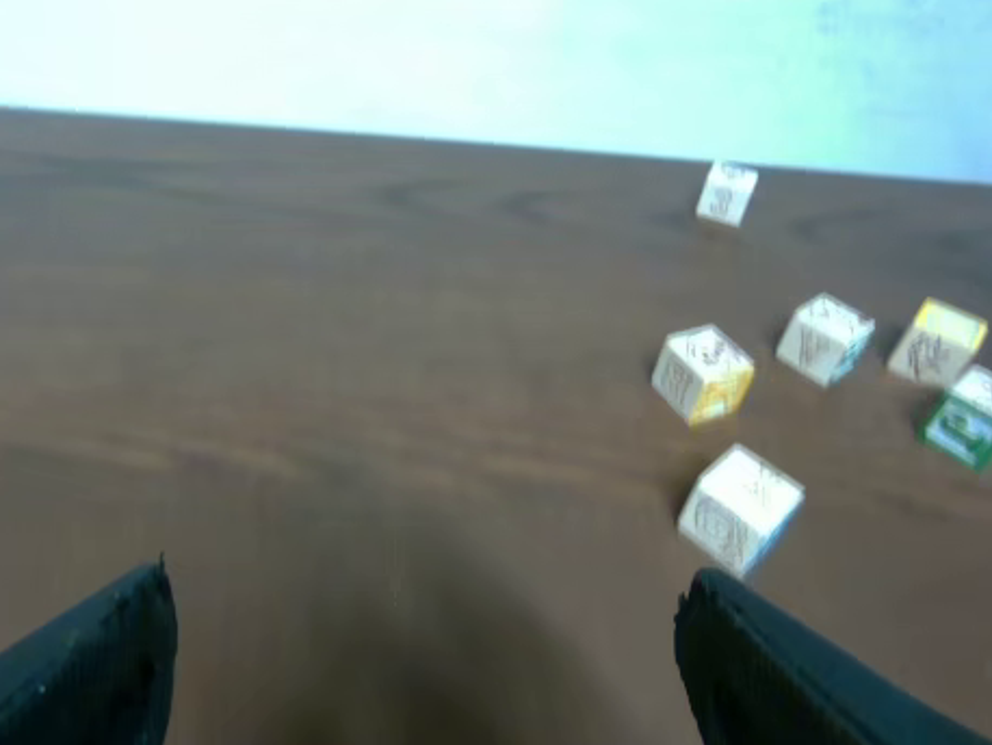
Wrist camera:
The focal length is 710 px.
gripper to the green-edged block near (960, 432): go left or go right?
Right.
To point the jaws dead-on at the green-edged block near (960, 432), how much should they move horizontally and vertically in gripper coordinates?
24.2 cm to the right, 9.8 cm down.
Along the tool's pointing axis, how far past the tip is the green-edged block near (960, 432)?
20.1 cm.
